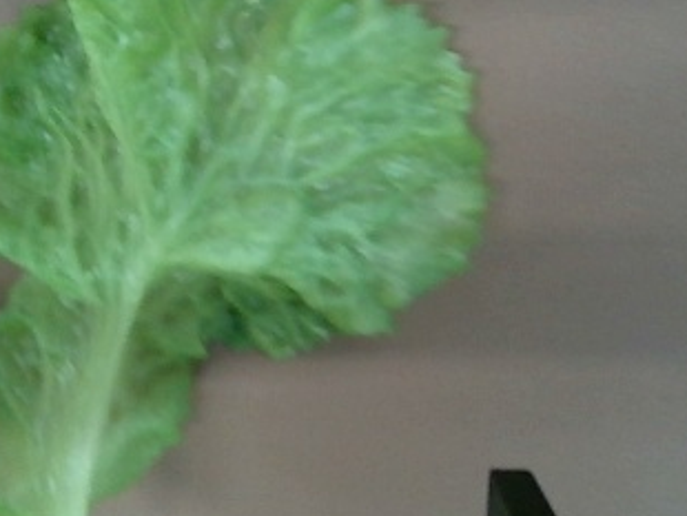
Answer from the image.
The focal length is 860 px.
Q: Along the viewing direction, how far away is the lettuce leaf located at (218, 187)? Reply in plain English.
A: The estimated depth of the lettuce leaf located at (218, 187) from the camera is 18.7cm.
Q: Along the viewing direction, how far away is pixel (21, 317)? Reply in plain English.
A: The estimated depth of pixel (21, 317) from the camera is 20.2cm.
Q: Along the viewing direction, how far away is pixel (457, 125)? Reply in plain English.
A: The estimated depth of pixel (457, 125) from the camera is 19.7cm.
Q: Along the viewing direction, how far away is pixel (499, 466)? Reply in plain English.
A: The estimated depth of pixel (499, 466) from the camera is 25.1cm.
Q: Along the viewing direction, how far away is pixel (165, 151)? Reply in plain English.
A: The estimated depth of pixel (165, 151) from the camera is 18.0cm.
